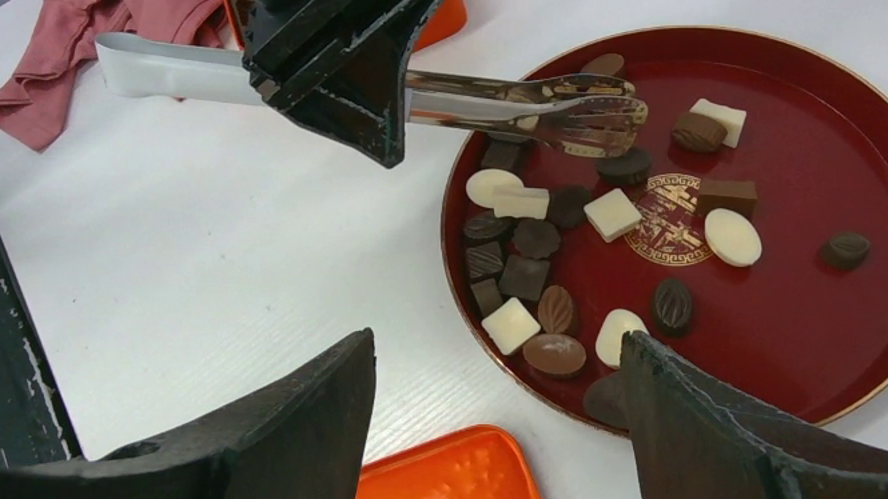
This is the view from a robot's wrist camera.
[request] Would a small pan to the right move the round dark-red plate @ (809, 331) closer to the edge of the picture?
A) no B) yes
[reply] A) no
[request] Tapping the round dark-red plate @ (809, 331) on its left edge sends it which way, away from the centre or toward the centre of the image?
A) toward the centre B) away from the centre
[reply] B) away from the centre
